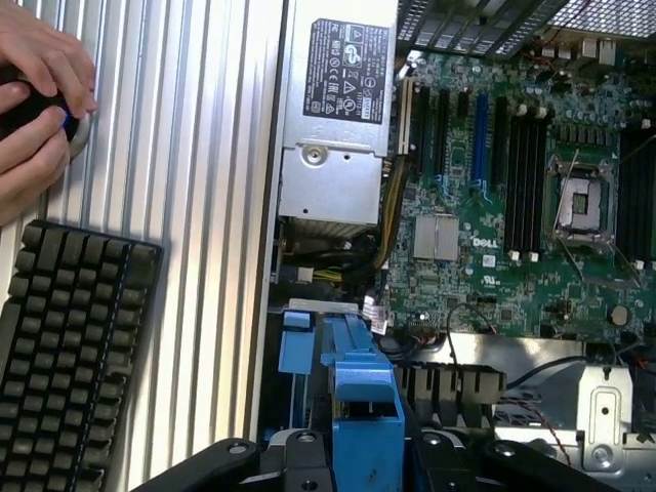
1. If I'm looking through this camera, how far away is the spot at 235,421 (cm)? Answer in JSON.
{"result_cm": 40.1}
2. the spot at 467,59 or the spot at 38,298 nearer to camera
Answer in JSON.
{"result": "spot at 38,298"}
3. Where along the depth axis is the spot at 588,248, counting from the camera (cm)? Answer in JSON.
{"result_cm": 41.4}
